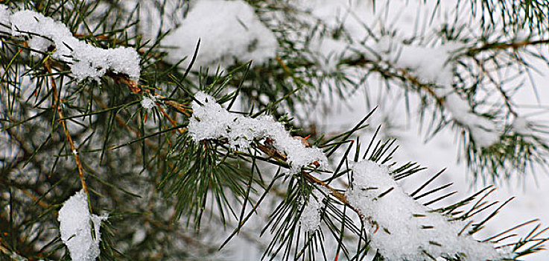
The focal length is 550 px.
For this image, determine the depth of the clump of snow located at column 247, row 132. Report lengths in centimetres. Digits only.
34.9

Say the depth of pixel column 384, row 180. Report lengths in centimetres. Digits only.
35.6

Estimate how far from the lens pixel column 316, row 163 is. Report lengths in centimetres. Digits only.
35.4

